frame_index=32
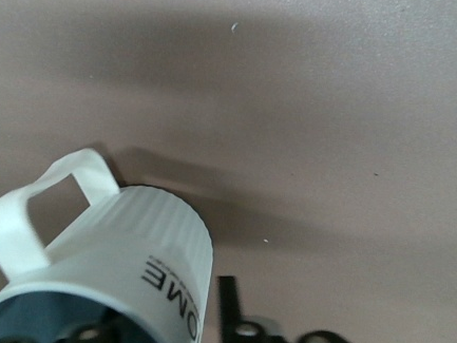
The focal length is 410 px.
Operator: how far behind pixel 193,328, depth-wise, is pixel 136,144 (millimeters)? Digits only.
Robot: 48
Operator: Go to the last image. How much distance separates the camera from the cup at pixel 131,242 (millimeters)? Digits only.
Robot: 166
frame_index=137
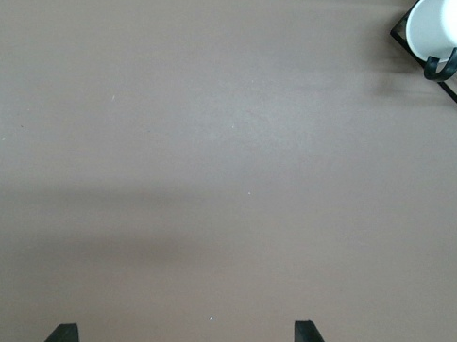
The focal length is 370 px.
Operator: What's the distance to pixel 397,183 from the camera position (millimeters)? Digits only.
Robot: 617
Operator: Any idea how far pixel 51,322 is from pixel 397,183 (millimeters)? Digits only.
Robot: 633
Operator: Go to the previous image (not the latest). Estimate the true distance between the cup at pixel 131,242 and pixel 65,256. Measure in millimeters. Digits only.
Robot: 27
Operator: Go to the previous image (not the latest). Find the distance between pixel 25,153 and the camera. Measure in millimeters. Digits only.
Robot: 220
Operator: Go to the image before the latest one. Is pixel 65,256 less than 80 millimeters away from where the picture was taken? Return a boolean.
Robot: False
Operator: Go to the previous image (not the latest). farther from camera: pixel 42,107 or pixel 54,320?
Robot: pixel 42,107
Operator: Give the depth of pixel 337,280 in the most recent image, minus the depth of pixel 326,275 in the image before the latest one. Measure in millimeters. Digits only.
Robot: 398
